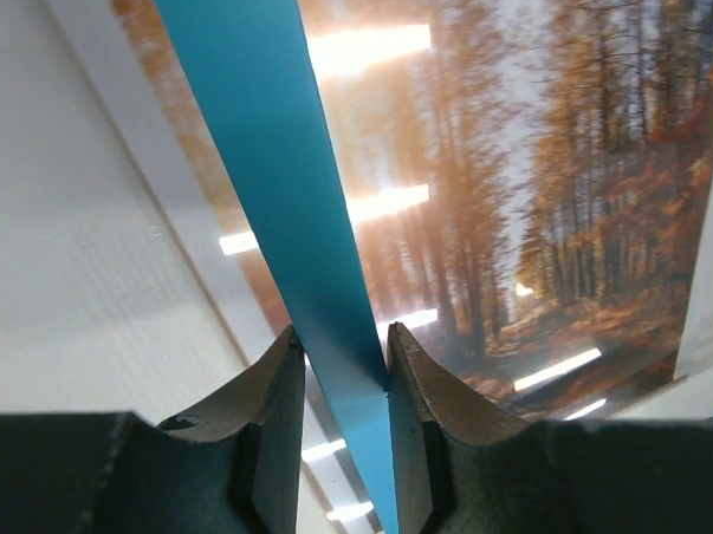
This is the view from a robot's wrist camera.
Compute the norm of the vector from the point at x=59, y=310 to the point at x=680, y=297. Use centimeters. 37.3 centimeters
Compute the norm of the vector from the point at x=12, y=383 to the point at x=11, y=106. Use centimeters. 11.3 centimeters
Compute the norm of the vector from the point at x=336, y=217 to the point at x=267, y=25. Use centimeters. 4.2 centimeters
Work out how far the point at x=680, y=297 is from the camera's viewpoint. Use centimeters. 32.0 centimeters
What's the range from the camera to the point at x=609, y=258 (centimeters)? 27.7 centimeters
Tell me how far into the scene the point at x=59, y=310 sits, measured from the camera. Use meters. 0.177 meters
